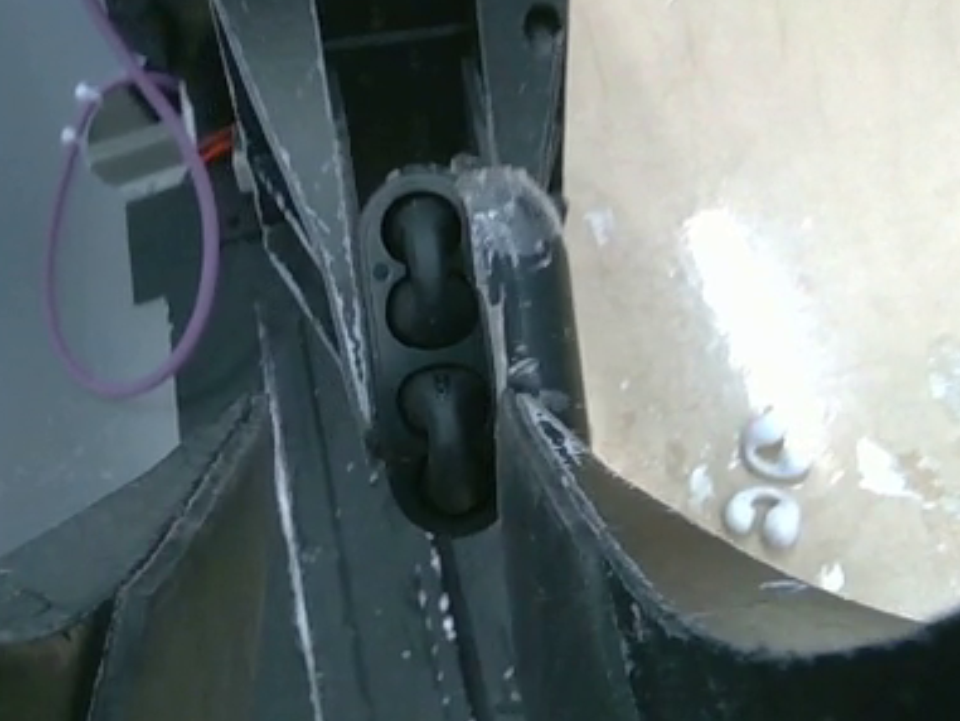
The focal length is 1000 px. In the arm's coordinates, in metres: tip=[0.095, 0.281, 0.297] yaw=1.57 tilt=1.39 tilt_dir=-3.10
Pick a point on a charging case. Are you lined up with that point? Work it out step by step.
Charging case: pixel (434, 354)
Where the gripper would land if lowered straight down: (433, 482)
Error right in the picture ≈ 0.003 m
Error up in the picture ≈ 0.019 m
Picture right, in the arm's axes = (cos(yaw), sin(yaw)) = (cos(1.57), sin(1.57)) = (0.001, 1.000)
Picture up, in the arm's axes = (-sin(yaw), cos(yaw)) = (-1.000, 0.001)
Move = error right × picture right + error up × picture up = 0.003 × (0.001, 1.000) + 0.019 × (-1.000, 0.001) = (-0.019, 0.003) m
Target = tip + move = (0.095, 0.281) + (-0.019, 0.003) = (0.076, 0.284) m
Distance to move = √((-0.019)² + 0.003²) = 0.019 m
Lined up (within 0.02 m)? 0.019 < 0.02, so yes
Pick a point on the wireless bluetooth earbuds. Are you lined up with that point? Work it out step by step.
Wireless bluetooth earbuds: pixel (769, 518)
Where the gripper would land if lowered straight down: (433, 482)
Error right in the picture ≈ 0.080 m
Error up in the picture ≈ 0.053 m (as if seen from straight overhead; perspective puts the point's pixel below the landing spot)
Picture right, in the arm's axes = (cos(yaw), sin(yaw)) = (cos(1.57), sin(1.57)) = (0.001, 1.000)
Picture up, in the arm's axes = (-sin(yaw), cos(yaw)) = (-1.000, 0.001)
Move = error right × picture right + error up × picture up = 0.080 × (0.001, 1.000) + 0.053 × (-1.000, 0.001) = (-0.053, 0.080) m
Target = tip + move = (0.095, 0.281) + (-0.053, 0.080) = (0.042, 0.361) m
Distance to move = √((-0.053)² + 0.080²) = 0.096 m
Lined up (within 0.02 m)? 0.096 ≥ 0.02, so no
